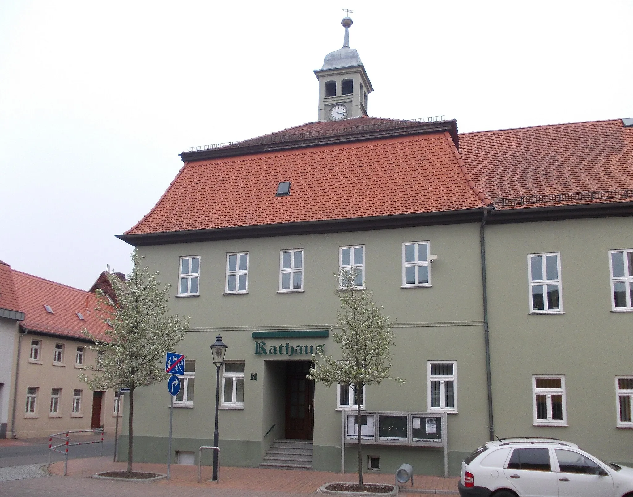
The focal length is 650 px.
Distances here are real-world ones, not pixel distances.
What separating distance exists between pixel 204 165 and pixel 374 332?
10.9 metres

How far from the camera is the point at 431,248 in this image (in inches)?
738

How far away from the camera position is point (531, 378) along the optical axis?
17.2 meters

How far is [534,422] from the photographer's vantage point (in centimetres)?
1697

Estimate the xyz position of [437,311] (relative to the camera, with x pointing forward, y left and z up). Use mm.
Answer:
(18328, -3383, -1767)

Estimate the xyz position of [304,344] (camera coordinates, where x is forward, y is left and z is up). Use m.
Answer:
(19.48, 0.35, -2.85)

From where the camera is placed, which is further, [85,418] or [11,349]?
[85,418]

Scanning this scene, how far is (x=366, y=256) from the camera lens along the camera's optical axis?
19.4 meters

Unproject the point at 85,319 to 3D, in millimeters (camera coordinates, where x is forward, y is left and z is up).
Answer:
(40219, 14209, -4372)

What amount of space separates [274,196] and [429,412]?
8.43 metres

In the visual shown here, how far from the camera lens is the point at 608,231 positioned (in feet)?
57.2

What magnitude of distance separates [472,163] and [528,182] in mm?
2582

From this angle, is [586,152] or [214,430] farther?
[586,152]

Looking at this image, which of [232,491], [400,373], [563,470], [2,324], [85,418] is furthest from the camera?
[85,418]

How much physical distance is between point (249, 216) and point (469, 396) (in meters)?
8.67

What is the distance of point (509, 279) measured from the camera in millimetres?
17969

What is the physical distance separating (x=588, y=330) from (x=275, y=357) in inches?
347

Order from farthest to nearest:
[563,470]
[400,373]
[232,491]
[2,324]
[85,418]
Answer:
[85,418]
[2,324]
[400,373]
[232,491]
[563,470]

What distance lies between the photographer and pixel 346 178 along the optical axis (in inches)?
829

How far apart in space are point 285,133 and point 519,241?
11091mm

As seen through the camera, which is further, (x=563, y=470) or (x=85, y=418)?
(x=85, y=418)

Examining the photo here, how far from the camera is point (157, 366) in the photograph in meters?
19.2

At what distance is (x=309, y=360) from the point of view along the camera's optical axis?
1925 centimetres
